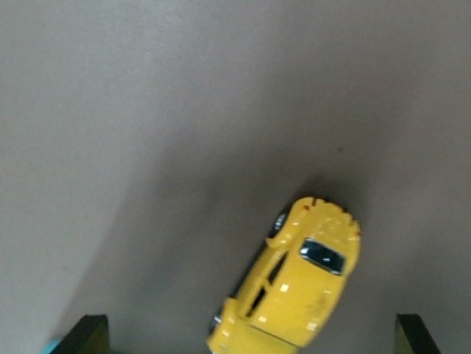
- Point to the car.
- (290, 284)
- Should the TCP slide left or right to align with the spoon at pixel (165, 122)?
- spoon not found
